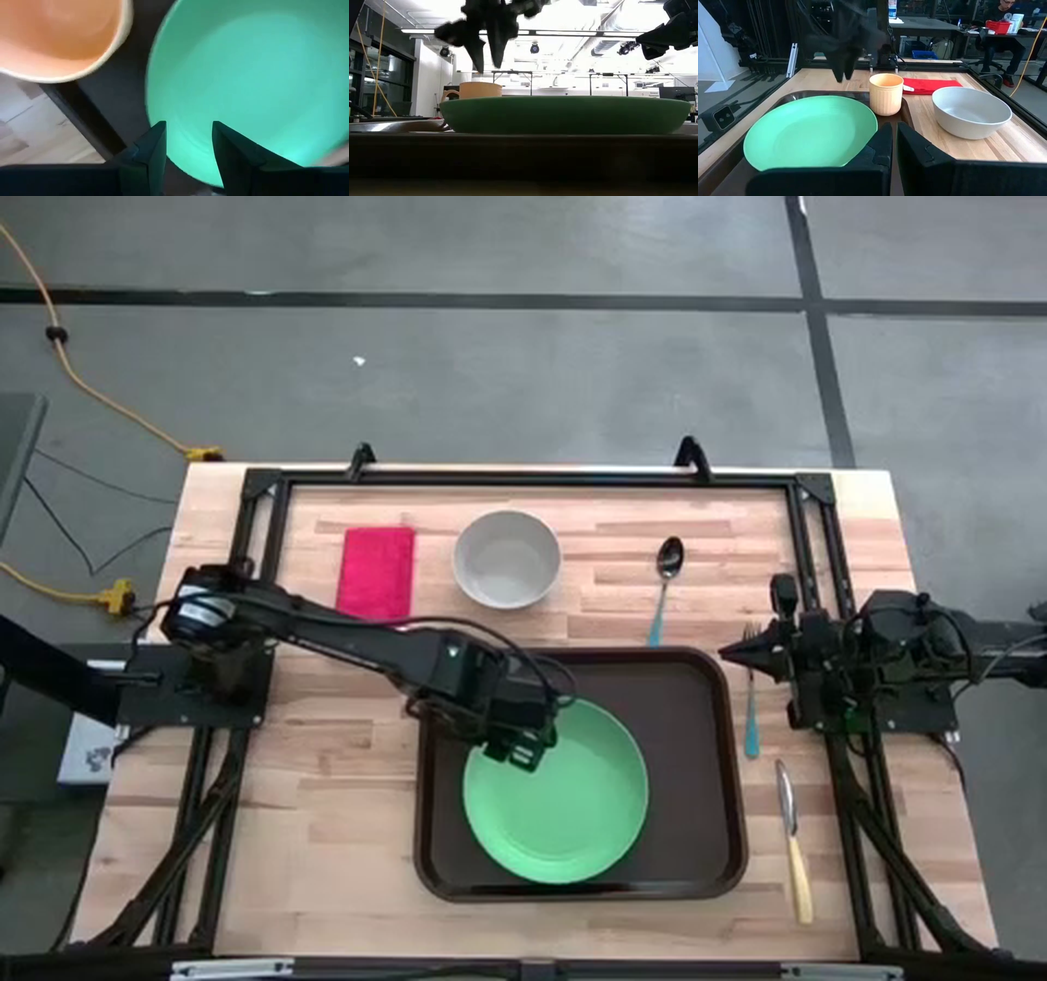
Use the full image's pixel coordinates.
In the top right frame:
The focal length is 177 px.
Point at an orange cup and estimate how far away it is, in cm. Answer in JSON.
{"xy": [886, 93], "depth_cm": 41.6}
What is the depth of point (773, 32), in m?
2.408
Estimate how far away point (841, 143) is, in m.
0.363
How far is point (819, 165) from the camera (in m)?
0.310
